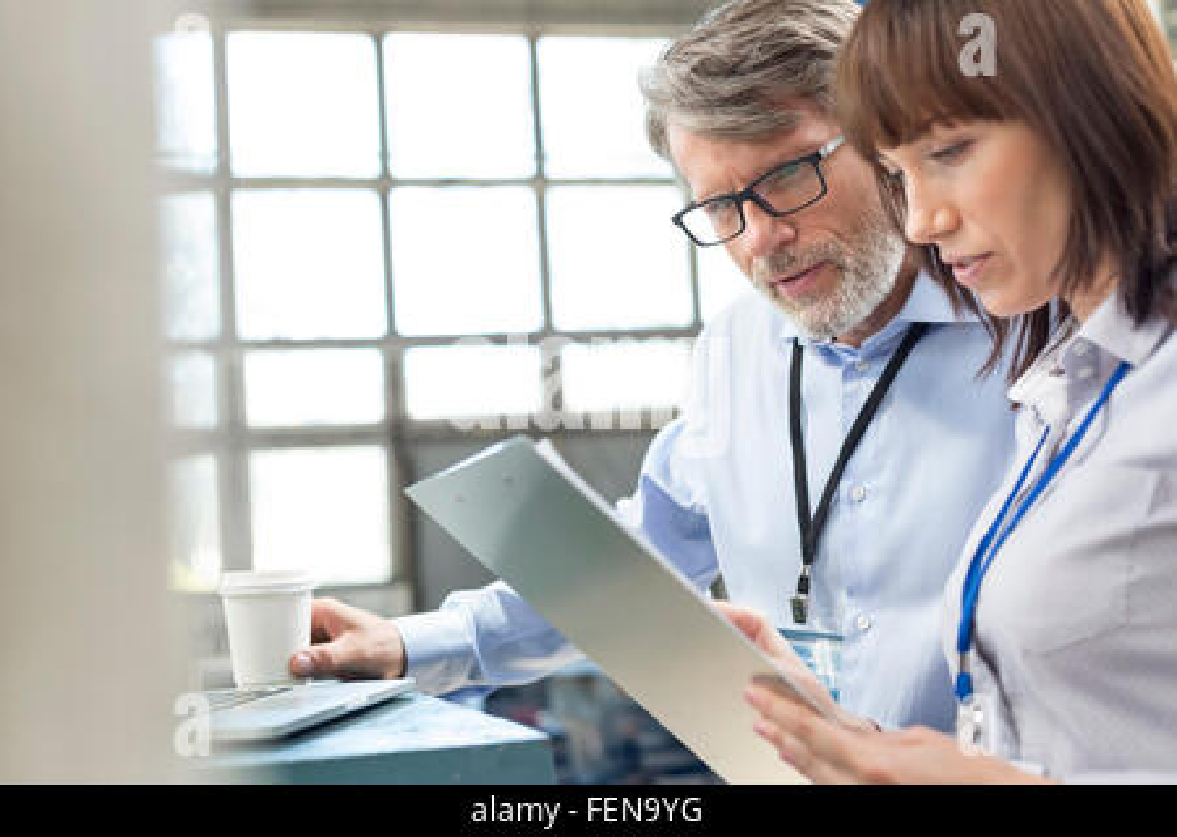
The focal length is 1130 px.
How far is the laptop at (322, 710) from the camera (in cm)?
80.1
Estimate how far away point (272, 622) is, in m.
1.012
